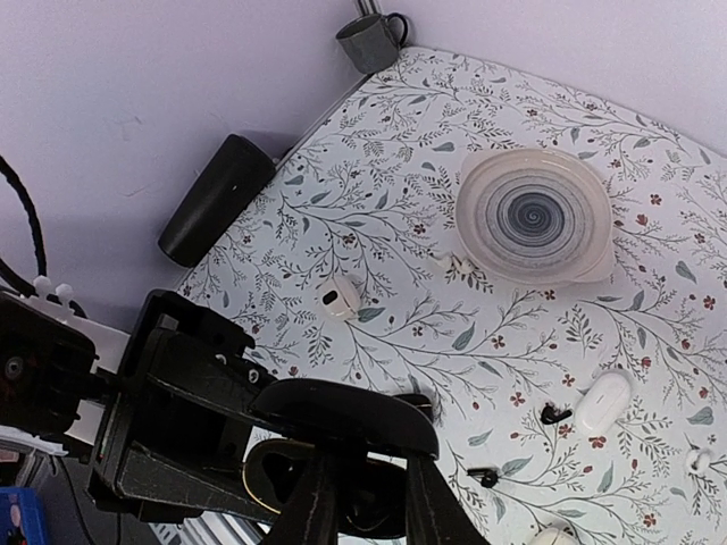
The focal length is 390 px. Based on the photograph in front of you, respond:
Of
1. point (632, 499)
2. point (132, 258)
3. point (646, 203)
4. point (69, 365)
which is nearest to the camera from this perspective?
point (69, 365)

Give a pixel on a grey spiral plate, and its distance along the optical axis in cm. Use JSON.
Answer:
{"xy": [534, 217], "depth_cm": 41.2}

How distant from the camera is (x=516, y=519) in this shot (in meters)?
0.29

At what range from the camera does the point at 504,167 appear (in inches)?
17.64

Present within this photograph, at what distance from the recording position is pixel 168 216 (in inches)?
21.99

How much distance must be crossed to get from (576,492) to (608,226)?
0.906 feet

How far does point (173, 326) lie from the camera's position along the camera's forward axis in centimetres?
15.1

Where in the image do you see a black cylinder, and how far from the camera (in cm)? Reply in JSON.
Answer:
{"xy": [217, 199], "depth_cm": 53.6}

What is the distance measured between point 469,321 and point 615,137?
1.082 feet

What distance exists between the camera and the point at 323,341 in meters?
0.44

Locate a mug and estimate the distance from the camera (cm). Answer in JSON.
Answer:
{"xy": [369, 43], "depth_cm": 58.7}

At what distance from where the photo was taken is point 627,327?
0.33 metres

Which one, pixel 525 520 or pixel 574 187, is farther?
pixel 574 187

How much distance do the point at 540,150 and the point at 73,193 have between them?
62.3 centimetres

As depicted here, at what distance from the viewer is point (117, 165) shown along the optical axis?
0.46 metres

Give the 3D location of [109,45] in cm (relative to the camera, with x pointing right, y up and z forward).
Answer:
(-32.8, 28.8, 36.4)

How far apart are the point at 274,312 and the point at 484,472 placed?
309 mm

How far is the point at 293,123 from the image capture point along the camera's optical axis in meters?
0.65

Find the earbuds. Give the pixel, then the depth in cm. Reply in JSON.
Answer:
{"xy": [553, 414], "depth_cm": 31.8}

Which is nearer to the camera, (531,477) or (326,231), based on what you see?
(531,477)

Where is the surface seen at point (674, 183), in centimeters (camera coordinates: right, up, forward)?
(39.3, 11.1, 37.6)
